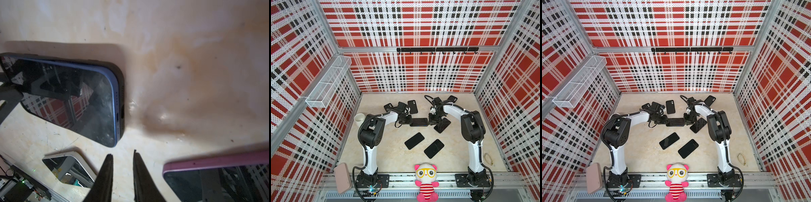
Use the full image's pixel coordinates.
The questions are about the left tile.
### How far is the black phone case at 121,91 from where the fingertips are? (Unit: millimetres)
around 56 mm

